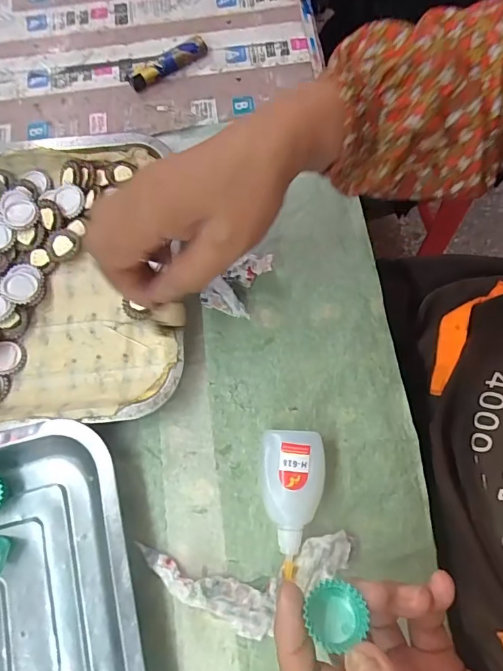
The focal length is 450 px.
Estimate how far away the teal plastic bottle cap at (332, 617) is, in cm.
23.1
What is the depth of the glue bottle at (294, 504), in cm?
30.7
